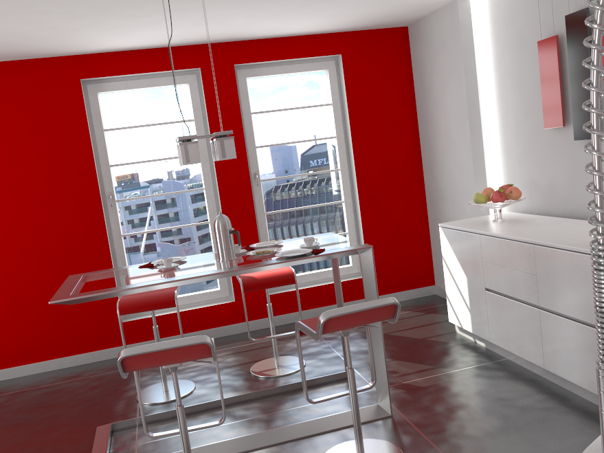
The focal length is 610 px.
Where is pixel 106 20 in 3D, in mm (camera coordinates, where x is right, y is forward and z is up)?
(-1317, 4110, 1381)

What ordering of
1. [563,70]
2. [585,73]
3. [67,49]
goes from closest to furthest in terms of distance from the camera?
[585,73] < [563,70] < [67,49]

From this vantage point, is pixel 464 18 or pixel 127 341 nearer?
pixel 464 18

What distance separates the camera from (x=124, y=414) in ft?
13.3

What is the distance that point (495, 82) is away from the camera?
488 cm

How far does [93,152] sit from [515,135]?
3.48 meters

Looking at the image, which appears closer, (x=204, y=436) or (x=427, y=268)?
(x=204, y=436)

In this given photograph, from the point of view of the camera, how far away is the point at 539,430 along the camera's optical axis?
3.11m

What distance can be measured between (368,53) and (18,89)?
306cm

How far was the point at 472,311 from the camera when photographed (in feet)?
14.5

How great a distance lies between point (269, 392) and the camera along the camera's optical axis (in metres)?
4.03

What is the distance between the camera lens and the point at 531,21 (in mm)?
4325

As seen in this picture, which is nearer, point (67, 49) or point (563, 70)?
point (563, 70)

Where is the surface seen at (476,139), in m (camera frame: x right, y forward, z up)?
(1.43, 4.98, 0.71)

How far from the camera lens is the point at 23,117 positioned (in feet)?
16.5

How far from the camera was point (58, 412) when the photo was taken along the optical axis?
423cm

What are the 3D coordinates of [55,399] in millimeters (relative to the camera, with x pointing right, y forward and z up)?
(-1823, 4502, -1280)

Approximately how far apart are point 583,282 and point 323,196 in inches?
118

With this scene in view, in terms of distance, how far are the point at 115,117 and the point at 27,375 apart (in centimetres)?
232

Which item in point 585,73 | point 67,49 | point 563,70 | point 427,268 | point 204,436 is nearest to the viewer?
point 204,436

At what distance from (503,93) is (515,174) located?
645 mm

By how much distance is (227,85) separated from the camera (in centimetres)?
539

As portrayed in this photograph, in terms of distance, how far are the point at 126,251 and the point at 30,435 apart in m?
1.89
